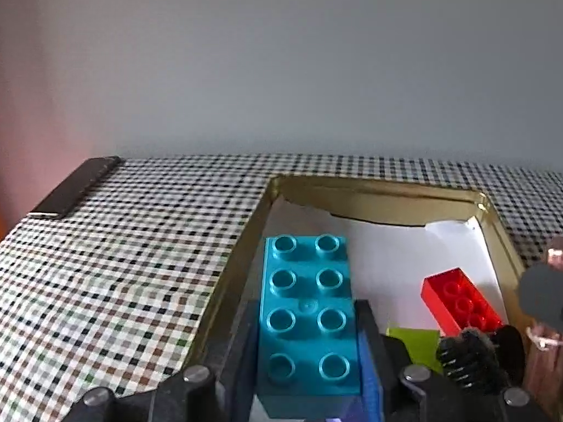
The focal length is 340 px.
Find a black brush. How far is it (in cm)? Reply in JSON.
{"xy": [472, 361], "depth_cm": 13.3}
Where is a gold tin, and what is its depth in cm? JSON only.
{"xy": [371, 194], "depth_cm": 28.6}
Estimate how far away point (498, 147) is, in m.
0.42
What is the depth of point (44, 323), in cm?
20.4
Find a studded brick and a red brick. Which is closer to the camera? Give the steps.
Studded brick: at (308, 323), depth ≈ 10.0 cm
Red brick: at (461, 303), depth ≈ 19.6 cm
Compare the depths: 10.0 < 19.6
Closer: studded brick
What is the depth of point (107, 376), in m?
0.18
